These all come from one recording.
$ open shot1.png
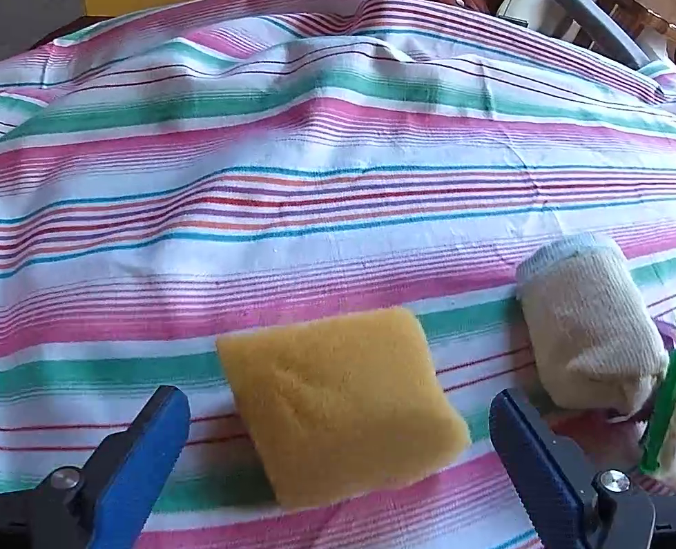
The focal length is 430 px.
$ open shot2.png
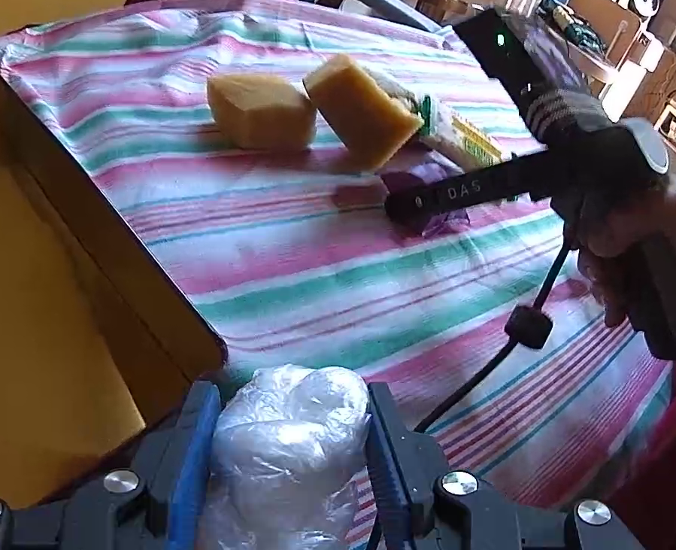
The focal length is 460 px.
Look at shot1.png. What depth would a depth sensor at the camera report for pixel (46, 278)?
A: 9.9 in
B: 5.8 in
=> B: 5.8 in
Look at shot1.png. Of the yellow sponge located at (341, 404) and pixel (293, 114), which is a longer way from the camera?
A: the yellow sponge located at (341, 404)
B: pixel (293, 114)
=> B: pixel (293, 114)
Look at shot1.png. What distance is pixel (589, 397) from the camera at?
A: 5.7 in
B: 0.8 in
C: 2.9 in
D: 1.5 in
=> A: 5.7 in
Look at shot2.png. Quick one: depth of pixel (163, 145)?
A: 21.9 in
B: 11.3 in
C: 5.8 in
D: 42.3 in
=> B: 11.3 in
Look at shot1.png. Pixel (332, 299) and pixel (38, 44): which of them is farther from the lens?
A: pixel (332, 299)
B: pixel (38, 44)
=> B: pixel (38, 44)
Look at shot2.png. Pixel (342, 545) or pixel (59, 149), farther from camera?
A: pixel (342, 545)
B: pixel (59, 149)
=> B: pixel (59, 149)
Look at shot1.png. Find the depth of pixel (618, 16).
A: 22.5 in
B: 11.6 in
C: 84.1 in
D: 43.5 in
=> A: 22.5 in
